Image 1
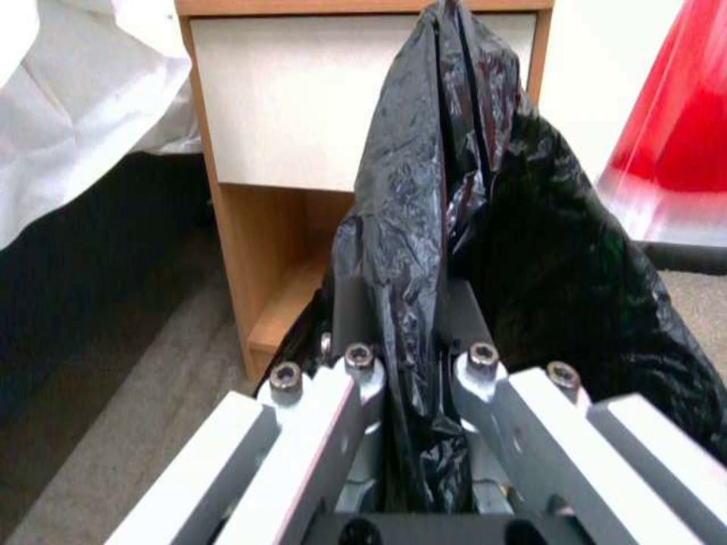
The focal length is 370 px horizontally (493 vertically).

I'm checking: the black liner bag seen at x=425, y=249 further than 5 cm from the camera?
Yes
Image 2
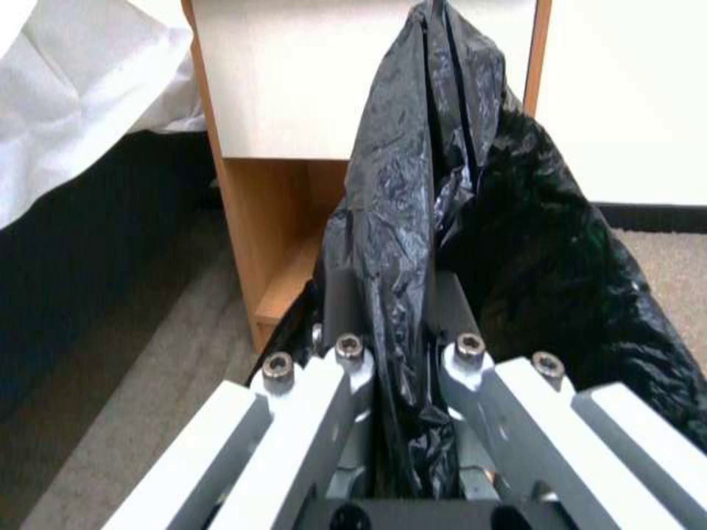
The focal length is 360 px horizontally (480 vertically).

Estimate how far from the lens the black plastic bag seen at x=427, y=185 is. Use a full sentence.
The camera is separated from the black plastic bag seen at x=427, y=185 by 11.0 cm.
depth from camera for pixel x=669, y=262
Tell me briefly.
The range from the camera to pixel x=669, y=262 is 71.2 cm.
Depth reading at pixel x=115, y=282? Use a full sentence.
Relative to the camera, pixel x=115, y=282 sits at a depth of 44.4 cm.
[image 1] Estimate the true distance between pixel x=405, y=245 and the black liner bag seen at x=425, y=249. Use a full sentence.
The estimated distance from the black liner bag seen at x=425, y=249 to pixel x=405, y=245 is 0.6 cm.
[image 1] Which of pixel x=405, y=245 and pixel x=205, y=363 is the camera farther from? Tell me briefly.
For pixel x=405, y=245 versus pixel x=205, y=363, the deeper object is pixel x=205, y=363.
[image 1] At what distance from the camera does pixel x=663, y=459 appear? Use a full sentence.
From where the picture was taken, pixel x=663, y=459 is about 6.5 cm away.
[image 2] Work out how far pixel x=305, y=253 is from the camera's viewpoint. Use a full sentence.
The distance from the camera to pixel x=305, y=253 comes out to 70.0 cm.
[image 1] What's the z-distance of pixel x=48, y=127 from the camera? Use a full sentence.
From the look of it, pixel x=48, y=127 is 28.2 cm from the camera.
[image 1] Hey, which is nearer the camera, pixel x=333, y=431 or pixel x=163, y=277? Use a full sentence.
In the comparison between pixel x=333, y=431 and pixel x=163, y=277, the closer to the camera is pixel x=333, y=431.
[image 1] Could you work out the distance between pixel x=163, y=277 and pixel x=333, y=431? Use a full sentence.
A string stretched from pixel x=163, y=277 to pixel x=333, y=431 would measure 87.5 cm.
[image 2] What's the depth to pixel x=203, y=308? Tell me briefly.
The camera depth at pixel x=203, y=308 is 71.8 cm.
